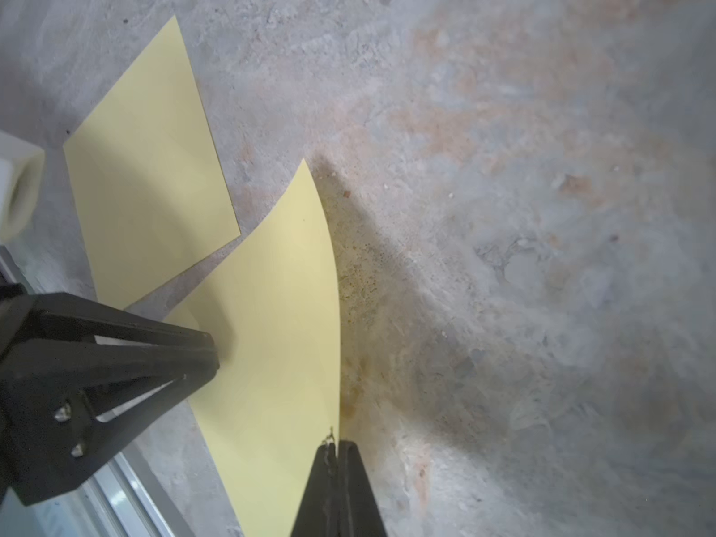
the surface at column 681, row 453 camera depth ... 105 millimetres.
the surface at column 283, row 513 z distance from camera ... 151 millimetres.
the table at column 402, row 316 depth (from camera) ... 138 millimetres.
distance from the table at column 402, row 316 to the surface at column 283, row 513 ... 118 millimetres.
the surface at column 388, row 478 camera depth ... 136 millimetres.
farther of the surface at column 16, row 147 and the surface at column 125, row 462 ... The surface at column 125, row 462.
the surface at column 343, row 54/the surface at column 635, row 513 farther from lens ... The surface at column 343, row 54.
